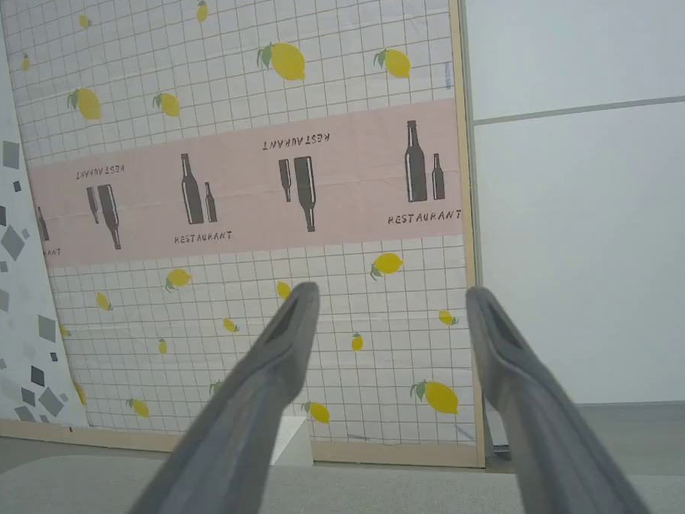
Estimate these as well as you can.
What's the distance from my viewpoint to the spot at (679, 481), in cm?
38 centimetres

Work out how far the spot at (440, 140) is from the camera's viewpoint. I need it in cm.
84 centimetres

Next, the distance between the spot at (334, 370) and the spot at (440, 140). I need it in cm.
64 centimetres

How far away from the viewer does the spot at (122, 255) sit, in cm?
114 centimetres

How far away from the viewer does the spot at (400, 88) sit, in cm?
85 centimetres

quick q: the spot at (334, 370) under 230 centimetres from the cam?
yep

